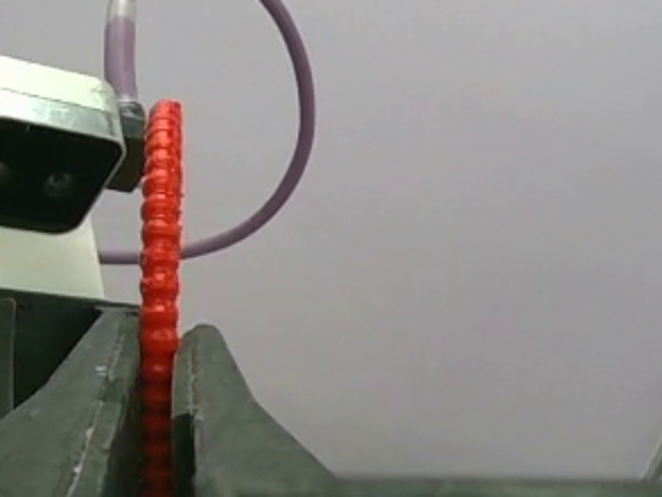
(1) Please determine whether the spot at column 181, row 1 is closer to the camera than the spot at column 46, row 166. Answer yes or no.
Solution: No
(2) Distance, the spot at column 46, row 166 to the spot at column 523, row 181? (in centimeters)
Solution: 69.0 cm
(3) What's the camera's distance to the spot at column 351, row 143? (in centimeters)
Solution: 83.2 cm
(4) Say the depth of the spot at column 71, row 394. (in centimeters)
Solution: 10.5 cm
(5) Is the spot at column 59, row 12 farther from the camera than the spot at column 523, row 181? Answer yes or no.
Solution: No
(6) is the camera less than 60 cm away from the spot at column 568, row 382
Answer yes or no.
Solution: No
